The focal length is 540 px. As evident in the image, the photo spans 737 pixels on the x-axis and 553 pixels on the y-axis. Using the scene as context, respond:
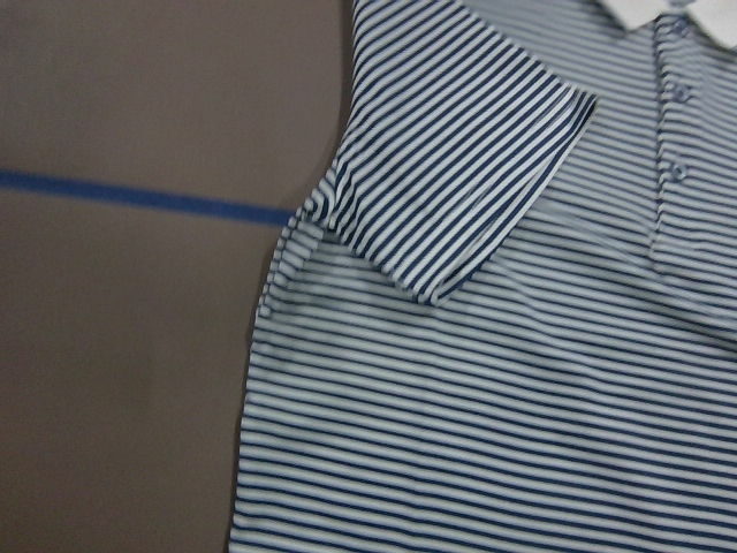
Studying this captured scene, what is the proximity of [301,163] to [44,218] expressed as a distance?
130 mm

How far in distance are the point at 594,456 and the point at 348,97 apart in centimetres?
22.9

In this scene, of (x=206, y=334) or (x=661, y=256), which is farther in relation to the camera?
(x=661, y=256)

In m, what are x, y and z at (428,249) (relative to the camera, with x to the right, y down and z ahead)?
(0.030, -0.015, 0.273)

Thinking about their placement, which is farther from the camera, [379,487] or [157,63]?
[157,63]

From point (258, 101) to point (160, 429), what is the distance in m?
0.175

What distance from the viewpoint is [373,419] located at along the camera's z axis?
0.258 m

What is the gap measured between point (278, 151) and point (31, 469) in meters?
0.190

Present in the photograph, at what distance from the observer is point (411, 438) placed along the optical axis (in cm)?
25.8

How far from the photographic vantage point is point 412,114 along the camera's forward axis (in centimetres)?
29.4

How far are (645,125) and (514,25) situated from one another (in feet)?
0.320

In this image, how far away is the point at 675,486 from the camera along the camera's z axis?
27.1 centimetres

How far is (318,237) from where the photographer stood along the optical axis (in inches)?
10.65

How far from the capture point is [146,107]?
0.281 metres

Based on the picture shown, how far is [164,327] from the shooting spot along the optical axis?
0.851 ft

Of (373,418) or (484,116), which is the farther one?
(484,116)

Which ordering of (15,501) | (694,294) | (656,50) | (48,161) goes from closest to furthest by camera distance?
1. (15,501)
2. (48,161)
3. (694,294)
4. (656,50)

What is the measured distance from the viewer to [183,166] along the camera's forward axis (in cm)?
27.7

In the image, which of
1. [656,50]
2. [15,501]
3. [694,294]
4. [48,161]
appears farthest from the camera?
[656,50]

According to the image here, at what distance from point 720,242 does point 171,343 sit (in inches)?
11.98

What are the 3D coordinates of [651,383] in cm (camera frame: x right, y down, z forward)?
(14.8, 5.4, 28.1)

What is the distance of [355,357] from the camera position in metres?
0.264

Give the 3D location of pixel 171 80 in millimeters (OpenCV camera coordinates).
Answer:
(-106, -107, 286)
